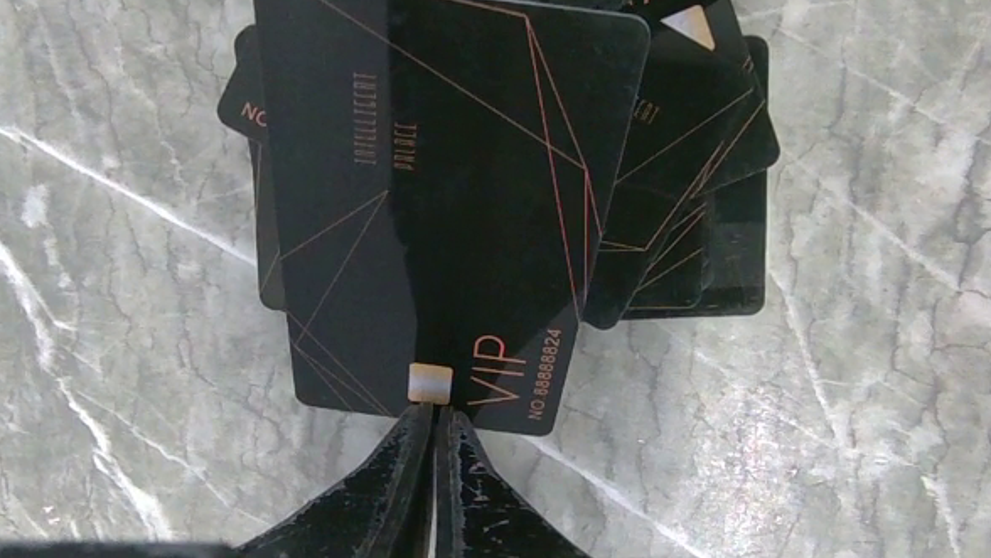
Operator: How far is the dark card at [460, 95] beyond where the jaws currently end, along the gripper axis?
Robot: 1.8 cm
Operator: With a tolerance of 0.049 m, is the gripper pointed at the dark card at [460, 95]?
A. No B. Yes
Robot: A. No
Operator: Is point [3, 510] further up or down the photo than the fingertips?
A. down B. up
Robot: A. down
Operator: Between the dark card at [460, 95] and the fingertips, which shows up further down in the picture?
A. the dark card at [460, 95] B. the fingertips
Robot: B. the fingertips
